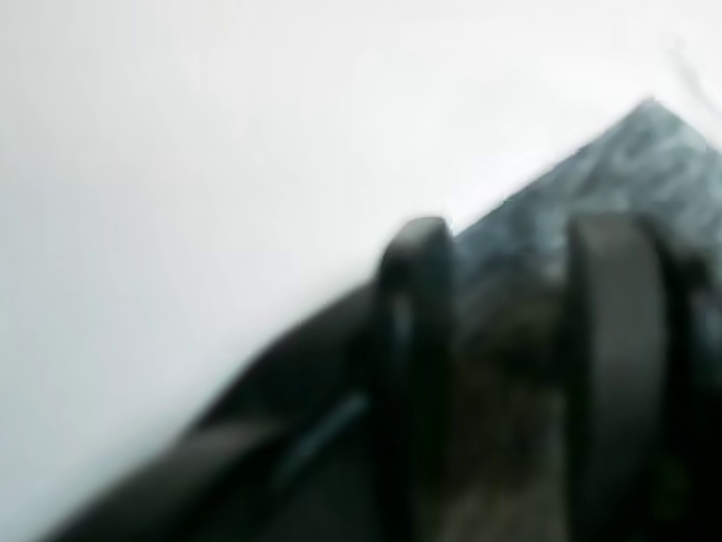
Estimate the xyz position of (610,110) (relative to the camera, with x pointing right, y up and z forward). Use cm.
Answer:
(4.2, 2.7, 14.1)

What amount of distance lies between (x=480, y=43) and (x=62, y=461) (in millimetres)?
89

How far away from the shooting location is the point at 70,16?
13.9 cm

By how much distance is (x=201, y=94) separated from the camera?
0.446 feet

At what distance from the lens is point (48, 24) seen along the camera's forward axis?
0.452 feet

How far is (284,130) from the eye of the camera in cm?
13.5

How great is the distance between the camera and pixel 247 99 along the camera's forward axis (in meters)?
0.136

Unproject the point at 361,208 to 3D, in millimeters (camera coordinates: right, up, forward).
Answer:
(1, 9, 131)

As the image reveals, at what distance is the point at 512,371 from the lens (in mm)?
119

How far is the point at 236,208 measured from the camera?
0.426 ft

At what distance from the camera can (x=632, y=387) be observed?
8.8 centimetres

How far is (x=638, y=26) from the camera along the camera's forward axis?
0.148 meters

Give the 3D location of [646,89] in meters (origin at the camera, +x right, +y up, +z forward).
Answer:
(0.049, 0.031, 0.144)

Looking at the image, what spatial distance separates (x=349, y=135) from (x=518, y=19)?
0.122ft
